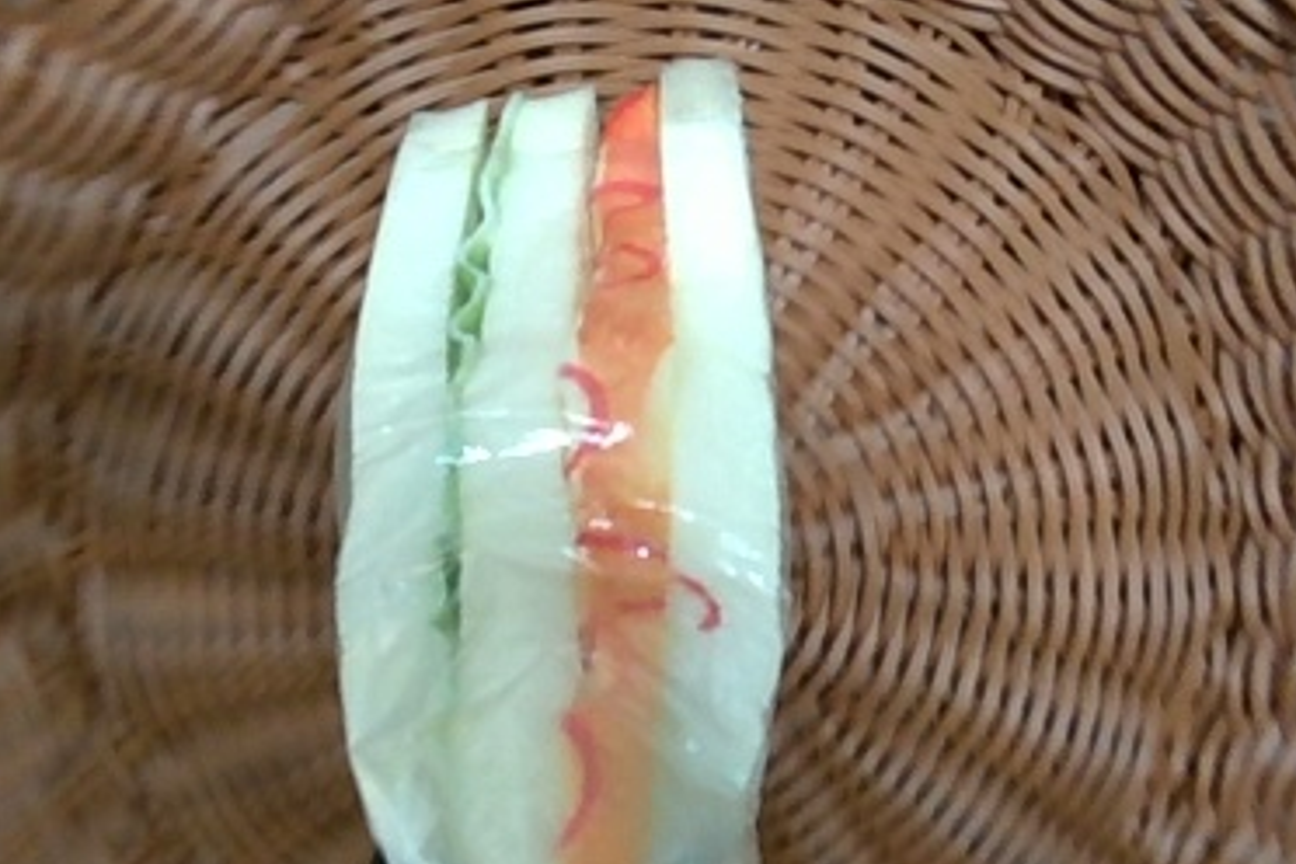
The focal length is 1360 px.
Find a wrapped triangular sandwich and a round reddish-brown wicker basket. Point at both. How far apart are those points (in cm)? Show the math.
Wrapped triangular sandwich: at (573, 600), depth ≈ 13.9 cm
Round reddish-brown wicker basket: at (1179, 318), depth ≈ 24.4 cm
Difference across the image ≈ 10.9 cm
Depth difference = 24.4 - 13.9 = 10.5 cm
Total distance = √(difference across the image² + depth difference²) = √(10.9² + 10.5²) = 15.1 cm
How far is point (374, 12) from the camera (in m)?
0.236
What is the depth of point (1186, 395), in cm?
24.6
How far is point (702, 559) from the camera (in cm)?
14.1
